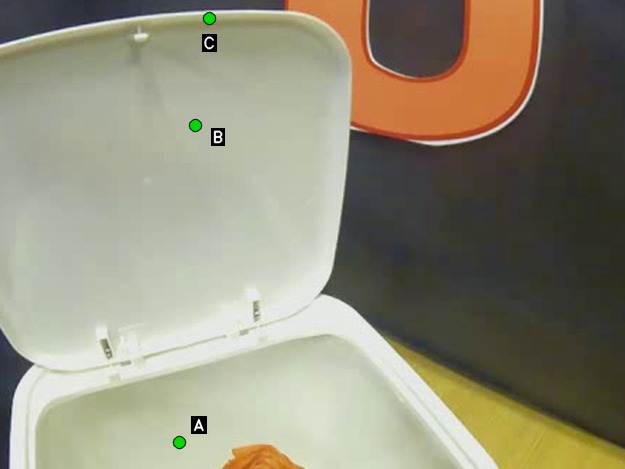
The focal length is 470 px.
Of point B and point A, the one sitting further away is point A.
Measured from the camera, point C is 163 millimeters away.
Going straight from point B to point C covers 53 millimeters.
